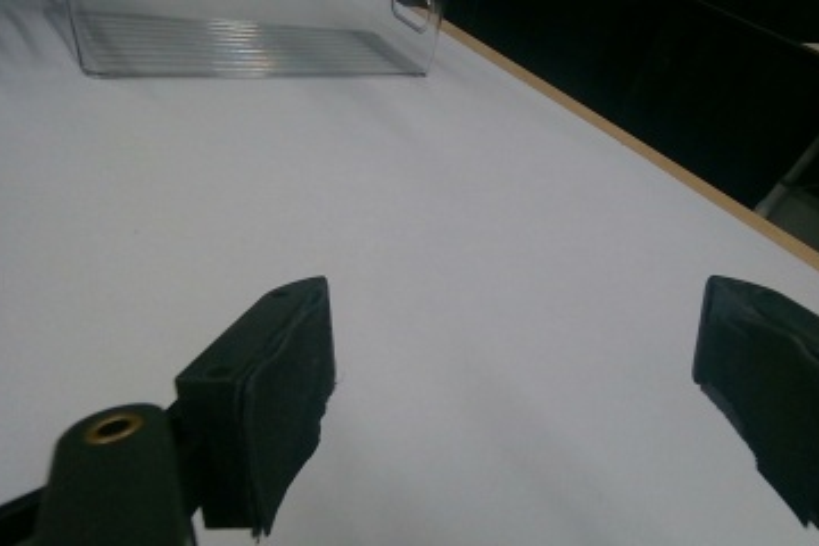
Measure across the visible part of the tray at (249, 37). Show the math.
Physical size ~ 25.4 cm
Edge pixels: (69, 39), (437, 39)
Size in pixels = 437 - 69 = 368 px
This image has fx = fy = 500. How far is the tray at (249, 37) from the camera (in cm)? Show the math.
Depth = focal length * physical size / size in pixels = 500 * 25.4 / 368 = 34.5 cm
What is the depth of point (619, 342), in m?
0.239
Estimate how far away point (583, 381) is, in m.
0.213
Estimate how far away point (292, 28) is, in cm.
41.4
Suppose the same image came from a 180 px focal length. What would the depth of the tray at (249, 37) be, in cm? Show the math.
Depth = focal length * physical size / size in pixels = 180 * 25.4 / 368 = 12.4 cm
